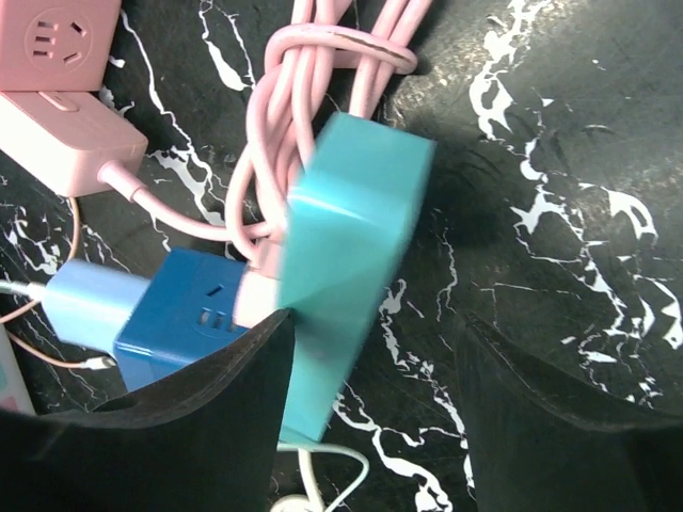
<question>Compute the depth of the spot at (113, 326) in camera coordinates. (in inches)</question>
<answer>8.2 in.</answer>
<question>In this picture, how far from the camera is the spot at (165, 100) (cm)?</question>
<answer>24.3 cm.</answer>
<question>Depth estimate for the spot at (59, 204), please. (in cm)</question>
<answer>29.1 cm.</answer>
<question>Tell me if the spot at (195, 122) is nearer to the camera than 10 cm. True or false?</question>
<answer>False.</answer>
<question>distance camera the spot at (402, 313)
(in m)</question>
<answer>0.236 m.</answer>
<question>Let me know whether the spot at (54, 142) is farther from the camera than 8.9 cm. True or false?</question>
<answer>True.</answer>
